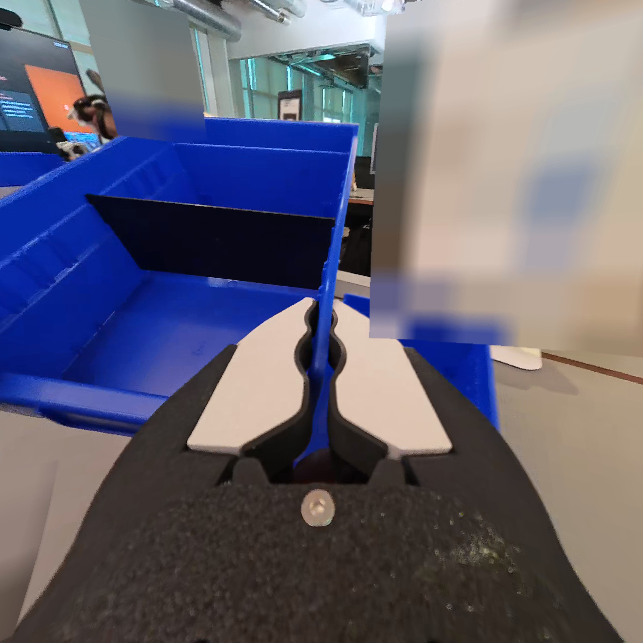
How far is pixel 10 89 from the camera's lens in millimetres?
2409

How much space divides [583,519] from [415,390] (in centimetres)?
34.8

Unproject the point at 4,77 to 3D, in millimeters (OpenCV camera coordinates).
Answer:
(-2778, -2139, 2362)

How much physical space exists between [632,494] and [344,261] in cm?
241.1

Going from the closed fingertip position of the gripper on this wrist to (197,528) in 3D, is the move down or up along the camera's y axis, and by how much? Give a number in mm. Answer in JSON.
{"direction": "down", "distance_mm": 45}

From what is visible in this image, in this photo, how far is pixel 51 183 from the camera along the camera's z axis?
19.1 cm

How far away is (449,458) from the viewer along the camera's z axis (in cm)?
6.1

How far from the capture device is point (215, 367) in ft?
0.281

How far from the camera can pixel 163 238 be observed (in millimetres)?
228

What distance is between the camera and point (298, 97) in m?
0.988

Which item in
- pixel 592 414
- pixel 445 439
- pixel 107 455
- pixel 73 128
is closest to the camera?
pixel 445 439

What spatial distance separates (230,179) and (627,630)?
53.2cm

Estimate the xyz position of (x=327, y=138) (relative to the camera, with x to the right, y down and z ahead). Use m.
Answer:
(0.006, -0.189, 0.278)

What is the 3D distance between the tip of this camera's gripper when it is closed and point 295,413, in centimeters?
8.0

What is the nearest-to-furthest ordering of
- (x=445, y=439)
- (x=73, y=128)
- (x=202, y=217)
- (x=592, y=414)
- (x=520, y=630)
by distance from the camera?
(x=520, y=630) < (x=445, y=439) < (x=202, y=217) < (x=592, y=414) < (x=73, y=128)

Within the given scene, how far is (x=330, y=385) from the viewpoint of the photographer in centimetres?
7.9

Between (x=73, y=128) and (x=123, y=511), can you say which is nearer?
(x=123, y=511)

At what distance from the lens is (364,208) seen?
8.047 ft

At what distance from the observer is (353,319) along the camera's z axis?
108 millimetres

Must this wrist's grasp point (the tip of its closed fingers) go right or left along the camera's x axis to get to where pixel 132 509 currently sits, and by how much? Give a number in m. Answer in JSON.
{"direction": "left", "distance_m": 0.036}

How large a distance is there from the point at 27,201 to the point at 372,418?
0.257m

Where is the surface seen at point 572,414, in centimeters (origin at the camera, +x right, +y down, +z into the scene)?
(34.8, 13.0, 37.5)

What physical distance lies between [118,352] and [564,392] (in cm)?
57.3

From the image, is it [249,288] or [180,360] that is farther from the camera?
[249,288]

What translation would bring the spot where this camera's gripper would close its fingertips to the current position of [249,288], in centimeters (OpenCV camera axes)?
(-6.8, -2.2, 11.5)

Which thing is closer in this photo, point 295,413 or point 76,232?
point 295,413

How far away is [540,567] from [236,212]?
218 millimetres
